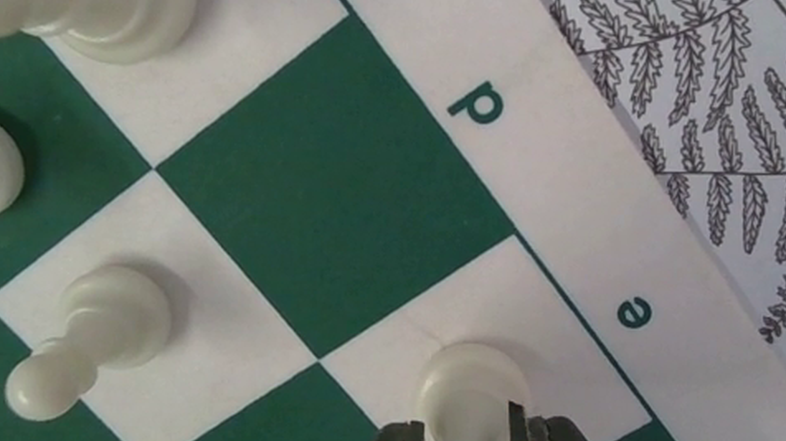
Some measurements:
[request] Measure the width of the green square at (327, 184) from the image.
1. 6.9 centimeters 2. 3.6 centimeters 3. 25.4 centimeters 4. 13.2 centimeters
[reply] 2
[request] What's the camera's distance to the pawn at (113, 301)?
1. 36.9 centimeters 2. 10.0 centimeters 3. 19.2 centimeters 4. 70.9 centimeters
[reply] 2
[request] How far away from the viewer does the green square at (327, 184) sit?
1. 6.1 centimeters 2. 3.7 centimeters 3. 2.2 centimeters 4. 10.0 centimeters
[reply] 4
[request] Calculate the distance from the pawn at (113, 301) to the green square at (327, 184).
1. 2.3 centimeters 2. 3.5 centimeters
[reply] 2
